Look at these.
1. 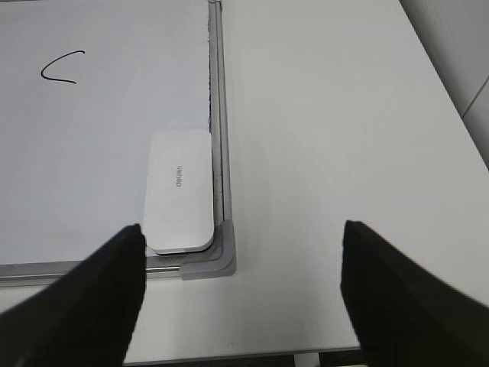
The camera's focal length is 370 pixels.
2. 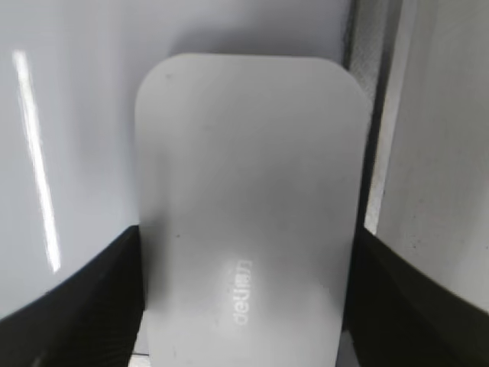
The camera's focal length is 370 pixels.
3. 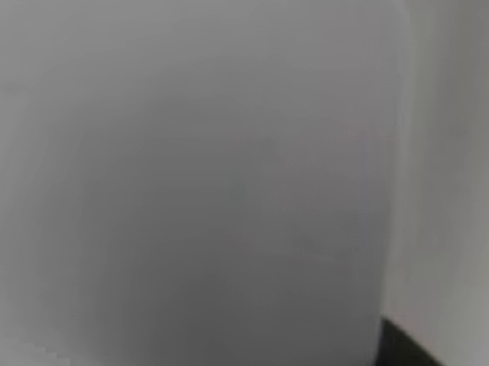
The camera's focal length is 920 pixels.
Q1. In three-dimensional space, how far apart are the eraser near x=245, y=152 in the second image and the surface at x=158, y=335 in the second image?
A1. 6.3 cm

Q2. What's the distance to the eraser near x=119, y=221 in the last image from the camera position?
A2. 9.7 cm

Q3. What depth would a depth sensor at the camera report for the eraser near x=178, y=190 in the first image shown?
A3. 35.1 cm

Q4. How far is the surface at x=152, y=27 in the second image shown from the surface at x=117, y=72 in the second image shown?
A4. 2.1 cm

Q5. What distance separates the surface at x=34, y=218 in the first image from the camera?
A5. 35.4 cm

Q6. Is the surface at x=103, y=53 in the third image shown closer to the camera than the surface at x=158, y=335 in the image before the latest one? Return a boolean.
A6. True

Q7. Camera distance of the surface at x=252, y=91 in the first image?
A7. 46.5 cm

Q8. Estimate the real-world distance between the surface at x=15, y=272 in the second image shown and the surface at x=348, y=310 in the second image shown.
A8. 14.5 cm

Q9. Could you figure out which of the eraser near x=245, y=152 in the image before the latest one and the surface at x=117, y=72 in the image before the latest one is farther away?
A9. The surface at x=117, y=72 in the image before the latest one

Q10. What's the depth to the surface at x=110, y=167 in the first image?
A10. 39.0 cm

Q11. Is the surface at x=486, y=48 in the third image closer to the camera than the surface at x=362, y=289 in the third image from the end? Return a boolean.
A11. False

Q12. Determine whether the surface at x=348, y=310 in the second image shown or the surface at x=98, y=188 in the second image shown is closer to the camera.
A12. The surface at x=348, y=310 in the second image shown

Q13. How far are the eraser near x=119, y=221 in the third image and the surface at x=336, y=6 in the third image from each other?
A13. 3.1 cm

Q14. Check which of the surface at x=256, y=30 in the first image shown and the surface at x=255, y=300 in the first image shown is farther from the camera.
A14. The surface at x=256, y=30 in the first image shown

